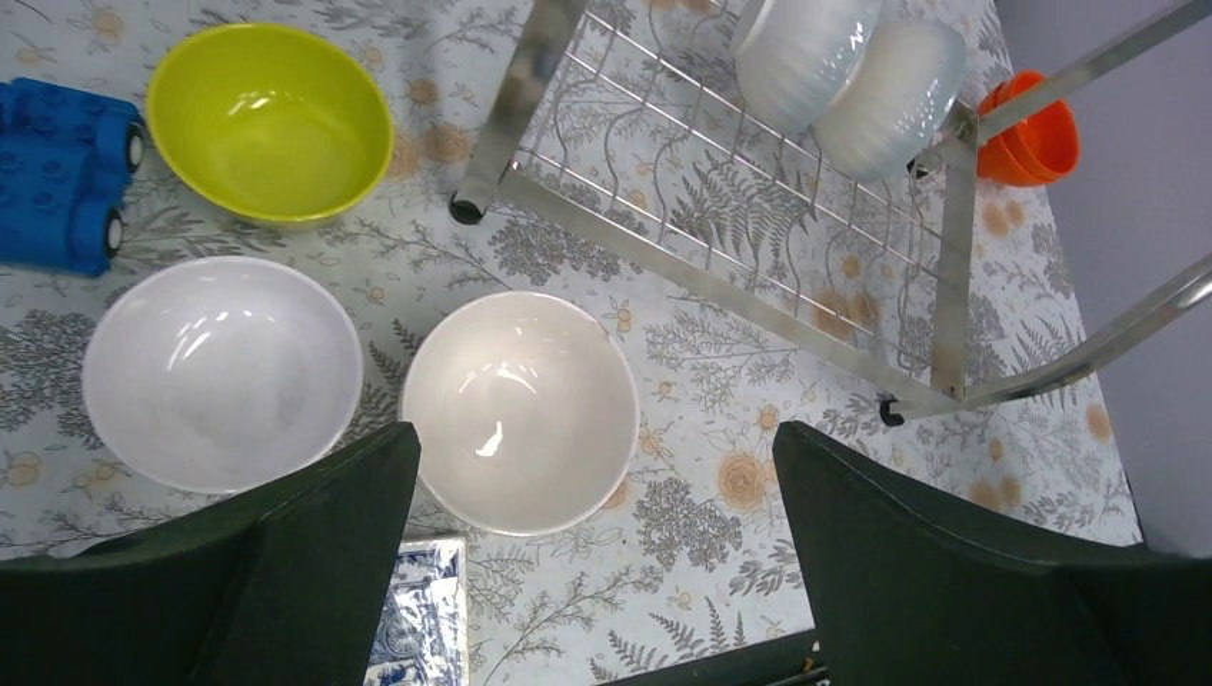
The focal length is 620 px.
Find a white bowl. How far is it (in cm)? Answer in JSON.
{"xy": [225, 350], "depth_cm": 31.4}
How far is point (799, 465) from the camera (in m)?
0.131
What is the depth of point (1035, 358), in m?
0.622
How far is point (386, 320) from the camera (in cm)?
36.4
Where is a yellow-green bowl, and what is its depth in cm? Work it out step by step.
Position in the image: (266, 106)
Opposite edges: (227, 208), (312, 36)
Apparent size = √((312 − 227)² + (208 − 36)²) = 192 px
True size ≈ 10.4 cm
Distance = focal length × true size ÷ apparent size = 620 × 10.4 ÷ 192 = 33.6 cm
